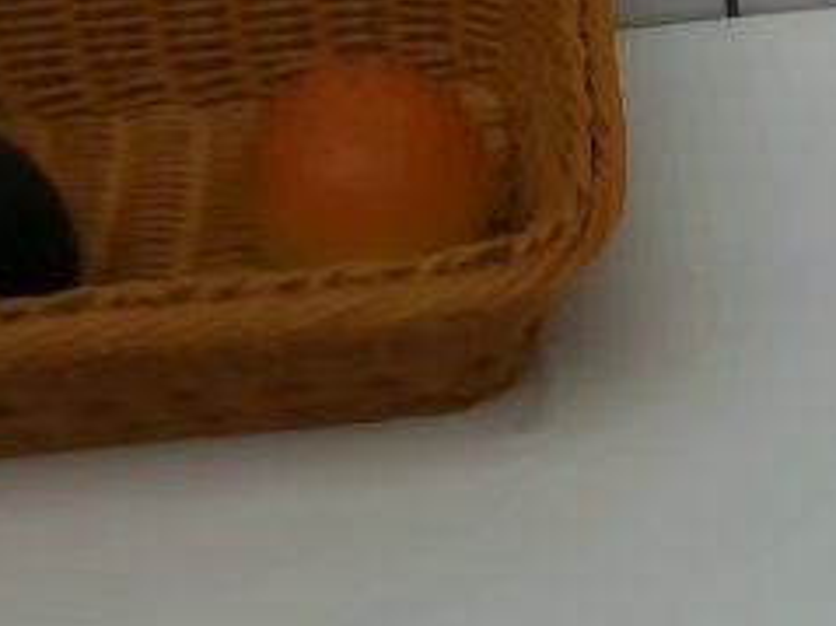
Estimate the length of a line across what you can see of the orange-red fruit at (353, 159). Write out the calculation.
Actual span ≈ 6.0 cm
Opposite edges: (253, 168), (483, 148)
Apparent span = √((483 − 253)² + (168 − 148)²) = 231 px
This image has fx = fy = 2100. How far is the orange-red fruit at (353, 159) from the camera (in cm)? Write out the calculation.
Depth = focal length × actual span ÷ apparent span = 2100 × 6.0 ÷ 231 = 54.5 cm
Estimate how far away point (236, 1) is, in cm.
62.8
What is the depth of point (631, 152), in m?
0.634
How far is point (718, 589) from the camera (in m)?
0.506
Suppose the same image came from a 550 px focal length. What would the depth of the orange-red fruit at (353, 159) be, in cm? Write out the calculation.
Depth = focal length × actual span ÷ apparent span = 550 × 6.0 ÷ 231 = 14.3 cm
